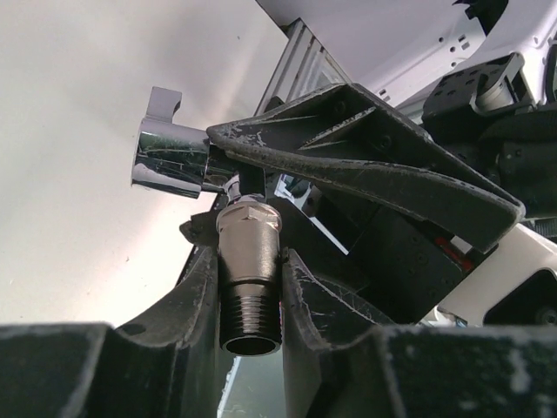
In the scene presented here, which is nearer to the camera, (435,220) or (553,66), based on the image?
(435,220)

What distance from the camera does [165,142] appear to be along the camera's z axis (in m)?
0.151

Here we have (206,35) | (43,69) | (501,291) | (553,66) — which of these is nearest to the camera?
(501,291)

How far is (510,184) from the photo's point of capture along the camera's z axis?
21.6cm

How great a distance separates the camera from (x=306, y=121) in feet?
0.586

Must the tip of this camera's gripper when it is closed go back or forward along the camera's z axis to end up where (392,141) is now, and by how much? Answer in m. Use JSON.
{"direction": "forward", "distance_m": 0.023}

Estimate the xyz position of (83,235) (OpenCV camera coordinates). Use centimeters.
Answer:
(-21.5, 2.9, 39.8)

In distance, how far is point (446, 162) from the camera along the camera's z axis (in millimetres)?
157

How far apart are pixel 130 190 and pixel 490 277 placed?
0.389 metres

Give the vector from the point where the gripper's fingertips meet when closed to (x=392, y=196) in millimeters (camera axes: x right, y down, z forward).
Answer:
(56, -23, 5)

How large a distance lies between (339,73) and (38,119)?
2.015 feet

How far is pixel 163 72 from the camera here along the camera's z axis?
1.668ft

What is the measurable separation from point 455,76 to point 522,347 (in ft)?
1.038

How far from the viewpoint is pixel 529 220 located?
0.713 ft

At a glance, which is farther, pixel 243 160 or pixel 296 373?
pixel 243 160

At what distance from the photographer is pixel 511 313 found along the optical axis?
17.5cm

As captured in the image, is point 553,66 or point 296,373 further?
point 553,66

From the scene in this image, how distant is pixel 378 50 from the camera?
0.766 meters

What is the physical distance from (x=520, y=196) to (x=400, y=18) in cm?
60.3

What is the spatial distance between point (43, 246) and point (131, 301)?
11.3cm

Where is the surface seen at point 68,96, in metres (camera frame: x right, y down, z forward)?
(-0.241, -0.129, 0.413)

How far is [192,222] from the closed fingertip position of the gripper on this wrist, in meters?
0.047

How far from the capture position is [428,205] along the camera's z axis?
0.151m

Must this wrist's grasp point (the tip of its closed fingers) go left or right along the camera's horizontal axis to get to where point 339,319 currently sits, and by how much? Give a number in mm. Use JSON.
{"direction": "right", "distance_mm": 23}

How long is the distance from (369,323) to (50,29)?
494 mm

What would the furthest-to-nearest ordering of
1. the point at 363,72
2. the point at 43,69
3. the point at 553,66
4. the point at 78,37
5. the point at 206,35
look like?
the point at 363,72 > the point at 206,35 > the point at 78,37 > the point at 43,69 > the point at 553,66

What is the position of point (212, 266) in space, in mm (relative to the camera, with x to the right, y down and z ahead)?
(-21, 18, 119)
